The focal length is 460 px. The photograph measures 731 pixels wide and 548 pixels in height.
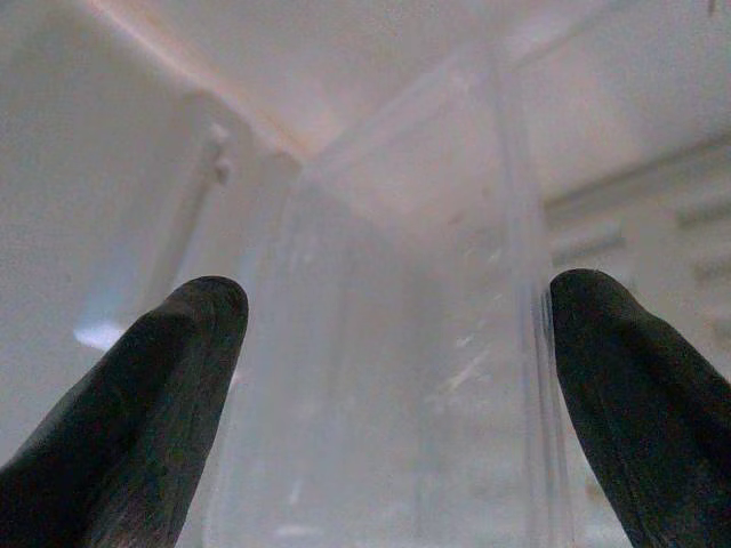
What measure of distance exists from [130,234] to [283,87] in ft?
0.362

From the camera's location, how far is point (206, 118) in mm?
255

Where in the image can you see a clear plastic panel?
(400, 343)

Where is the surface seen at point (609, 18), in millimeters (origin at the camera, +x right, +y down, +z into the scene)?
(105, -107, 193)

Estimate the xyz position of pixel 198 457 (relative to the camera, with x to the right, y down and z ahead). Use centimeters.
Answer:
(-2.7, 3.1, 7.7)

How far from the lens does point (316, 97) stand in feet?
0.817

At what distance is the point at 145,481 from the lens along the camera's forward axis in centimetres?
6.1

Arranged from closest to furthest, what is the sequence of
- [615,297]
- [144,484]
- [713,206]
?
[144,484], [615,297], [713,206]

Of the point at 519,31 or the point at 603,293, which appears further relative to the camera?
the point at 519,31

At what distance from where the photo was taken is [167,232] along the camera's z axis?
8.87 inches

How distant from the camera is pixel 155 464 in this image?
0.063 m

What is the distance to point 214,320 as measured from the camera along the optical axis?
0.270 ft

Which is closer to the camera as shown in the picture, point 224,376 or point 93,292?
point 224,376

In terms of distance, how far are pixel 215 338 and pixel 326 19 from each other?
18.3 cm

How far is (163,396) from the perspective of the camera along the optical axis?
0.064 meters

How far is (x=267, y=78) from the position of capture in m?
0.244

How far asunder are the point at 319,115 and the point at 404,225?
10.1 cm

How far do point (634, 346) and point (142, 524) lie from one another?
7.6 centimetres
